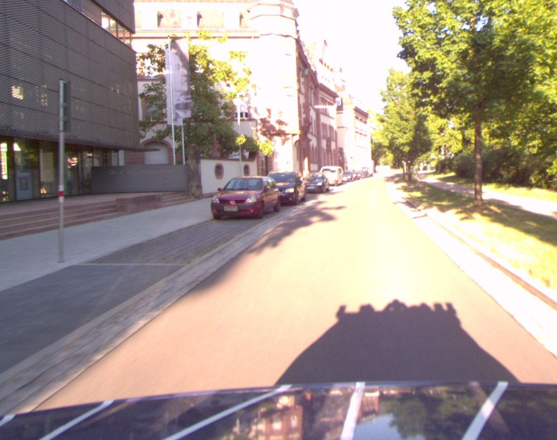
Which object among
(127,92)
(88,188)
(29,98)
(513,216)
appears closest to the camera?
(513,216)

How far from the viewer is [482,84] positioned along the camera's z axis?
1094 centimetres

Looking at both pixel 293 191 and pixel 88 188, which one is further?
pixel 88 188

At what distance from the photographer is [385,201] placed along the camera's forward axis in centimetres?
1964

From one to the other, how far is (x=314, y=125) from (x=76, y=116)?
4295 centimetres

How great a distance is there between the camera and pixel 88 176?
83.5 feet

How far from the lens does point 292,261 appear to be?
7.82 meters

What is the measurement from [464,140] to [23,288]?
49731 mm

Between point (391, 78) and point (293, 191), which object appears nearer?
point (293, 191)

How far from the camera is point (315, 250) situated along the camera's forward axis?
861 centimetres

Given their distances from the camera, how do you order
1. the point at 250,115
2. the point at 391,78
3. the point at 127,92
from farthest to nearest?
1. the point at 250,115
2. the point at 391,78
3. the point at 127,92

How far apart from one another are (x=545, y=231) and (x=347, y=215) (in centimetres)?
689

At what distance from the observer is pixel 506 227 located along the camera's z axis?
30.8ft

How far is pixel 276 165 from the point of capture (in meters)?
41.0

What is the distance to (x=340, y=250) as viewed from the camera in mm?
8364

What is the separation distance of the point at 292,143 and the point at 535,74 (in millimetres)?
33609

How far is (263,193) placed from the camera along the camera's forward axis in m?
14.7

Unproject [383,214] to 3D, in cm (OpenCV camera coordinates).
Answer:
(369, -17, 1415)

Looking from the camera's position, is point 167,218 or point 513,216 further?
point 167,218

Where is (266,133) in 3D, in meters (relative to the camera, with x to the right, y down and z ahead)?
(-0.80, -8.49, 41.17)

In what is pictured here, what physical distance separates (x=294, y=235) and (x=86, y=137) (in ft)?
54.0

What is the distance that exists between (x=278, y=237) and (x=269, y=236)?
50 cm

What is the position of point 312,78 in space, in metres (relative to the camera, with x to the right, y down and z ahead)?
(5.16, -20.25, 58.57)
